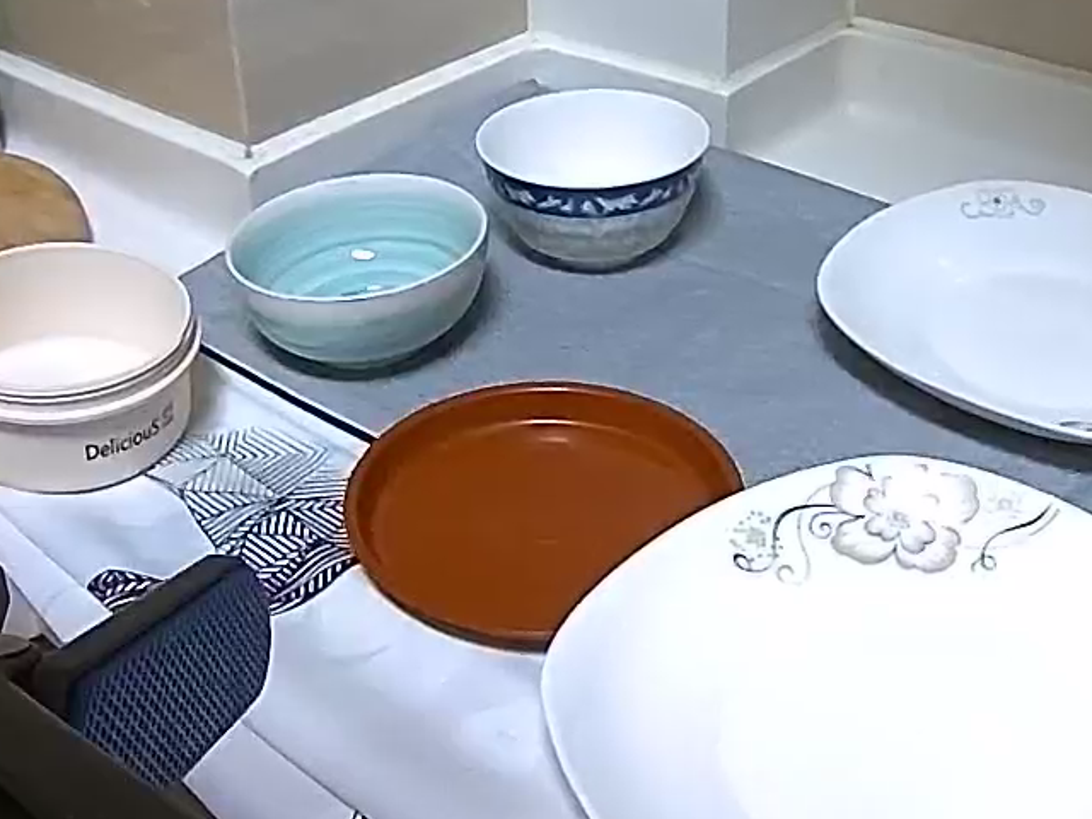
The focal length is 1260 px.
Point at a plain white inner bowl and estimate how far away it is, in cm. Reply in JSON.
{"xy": [589, 142], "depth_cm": 69.5}
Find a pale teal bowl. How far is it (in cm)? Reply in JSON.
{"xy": [389, 249], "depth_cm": 62.6}
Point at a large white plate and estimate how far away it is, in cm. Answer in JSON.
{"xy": [1053, 311], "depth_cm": 58.3}
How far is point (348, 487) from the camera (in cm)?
46.7
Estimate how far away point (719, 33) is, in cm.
72.9
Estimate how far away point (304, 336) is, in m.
0.539
